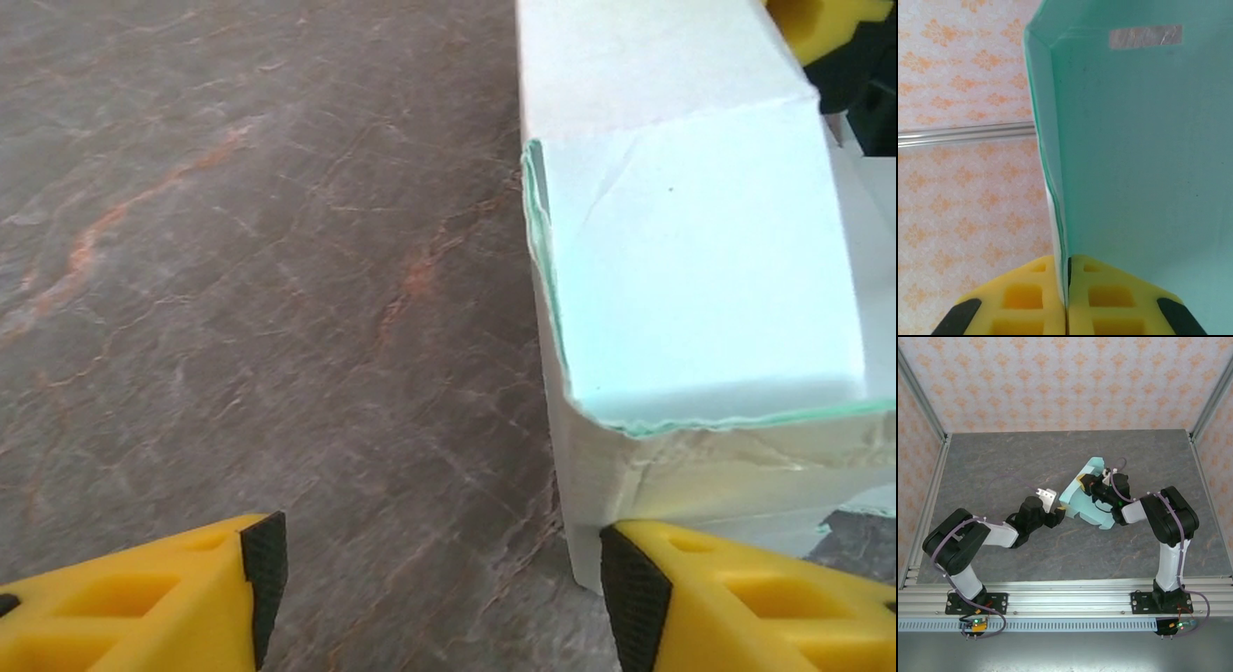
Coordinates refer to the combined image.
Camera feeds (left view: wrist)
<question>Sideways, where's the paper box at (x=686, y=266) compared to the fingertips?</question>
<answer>Maybe 30 mm right.</answer>
